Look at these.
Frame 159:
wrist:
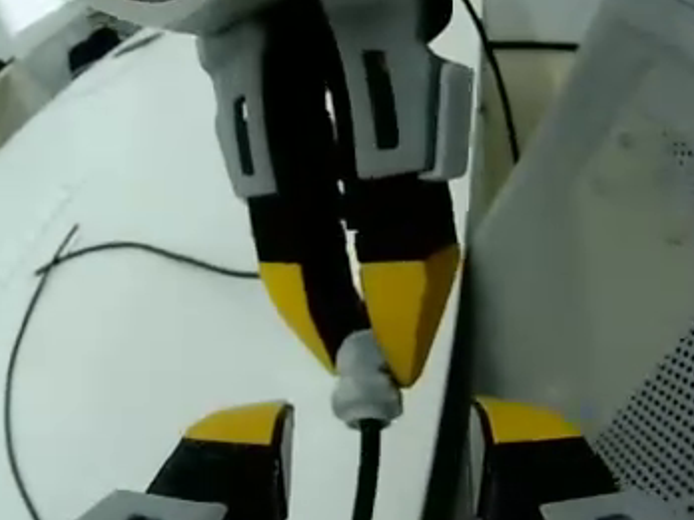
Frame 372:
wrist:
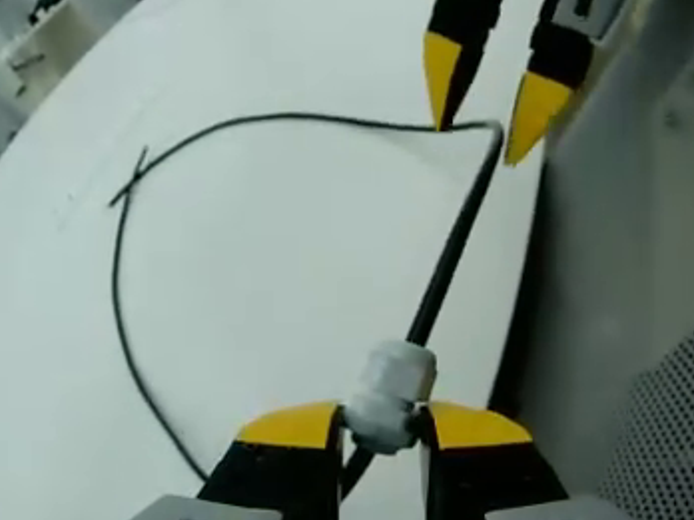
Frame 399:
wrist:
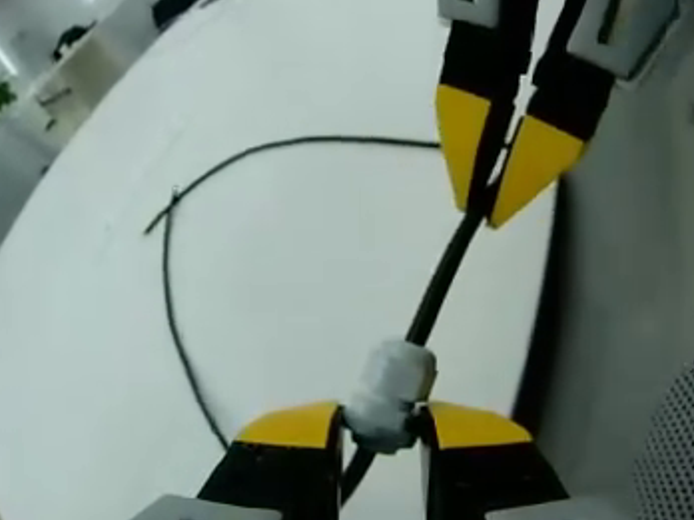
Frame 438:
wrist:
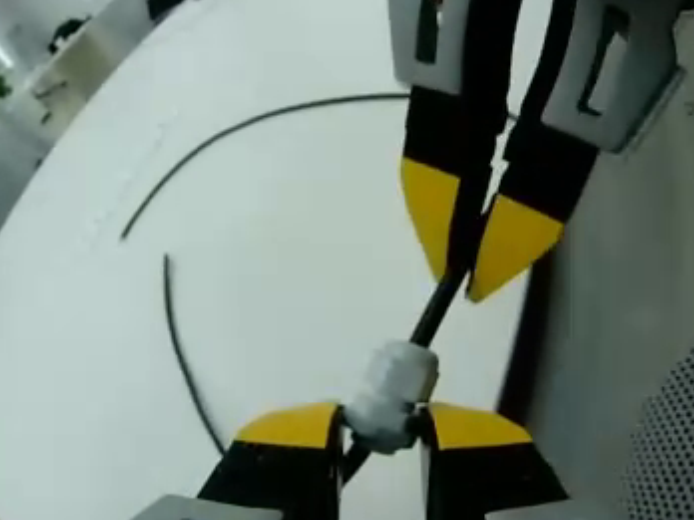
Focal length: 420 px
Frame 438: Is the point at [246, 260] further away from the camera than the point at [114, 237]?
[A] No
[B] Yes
A
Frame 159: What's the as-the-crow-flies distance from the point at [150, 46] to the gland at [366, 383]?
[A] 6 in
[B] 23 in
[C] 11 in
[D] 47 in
D
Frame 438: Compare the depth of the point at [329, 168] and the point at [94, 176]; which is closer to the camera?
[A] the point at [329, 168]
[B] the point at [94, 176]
A
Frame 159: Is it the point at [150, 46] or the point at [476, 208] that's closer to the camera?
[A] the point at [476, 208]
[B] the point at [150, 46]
A
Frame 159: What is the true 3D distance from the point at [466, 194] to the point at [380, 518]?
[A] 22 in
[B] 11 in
B
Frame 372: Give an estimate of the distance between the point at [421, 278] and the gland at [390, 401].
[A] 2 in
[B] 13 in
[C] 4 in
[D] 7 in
D
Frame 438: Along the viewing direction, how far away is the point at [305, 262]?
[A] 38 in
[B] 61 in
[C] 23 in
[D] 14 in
D
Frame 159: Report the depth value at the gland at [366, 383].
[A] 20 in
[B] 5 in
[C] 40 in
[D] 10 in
B
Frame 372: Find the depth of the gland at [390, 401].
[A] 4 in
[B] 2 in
A
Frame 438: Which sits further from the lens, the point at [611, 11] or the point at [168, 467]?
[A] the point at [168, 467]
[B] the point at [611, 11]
A
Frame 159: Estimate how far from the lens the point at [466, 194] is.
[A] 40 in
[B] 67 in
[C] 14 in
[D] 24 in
C
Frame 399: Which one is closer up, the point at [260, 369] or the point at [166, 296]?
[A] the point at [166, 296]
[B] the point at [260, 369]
B
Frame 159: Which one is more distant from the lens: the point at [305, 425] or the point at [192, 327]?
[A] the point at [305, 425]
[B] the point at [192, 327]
B
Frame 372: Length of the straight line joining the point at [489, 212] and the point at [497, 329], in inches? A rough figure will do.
4 in.
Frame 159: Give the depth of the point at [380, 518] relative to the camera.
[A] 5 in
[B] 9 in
B
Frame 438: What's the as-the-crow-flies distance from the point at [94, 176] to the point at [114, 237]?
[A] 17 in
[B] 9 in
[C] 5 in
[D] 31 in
B
